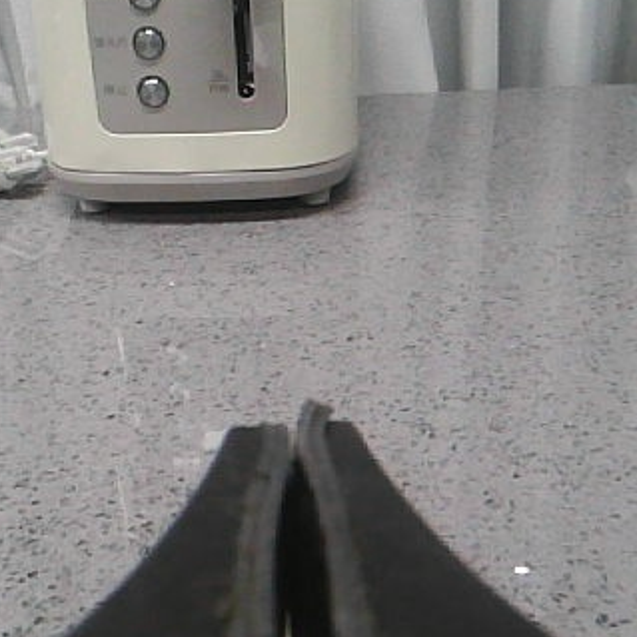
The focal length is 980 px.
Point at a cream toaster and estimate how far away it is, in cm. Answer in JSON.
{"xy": [202, 16], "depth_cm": 41.0}
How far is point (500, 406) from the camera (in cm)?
29.7
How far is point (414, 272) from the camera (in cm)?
39.1
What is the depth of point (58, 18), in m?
0.418
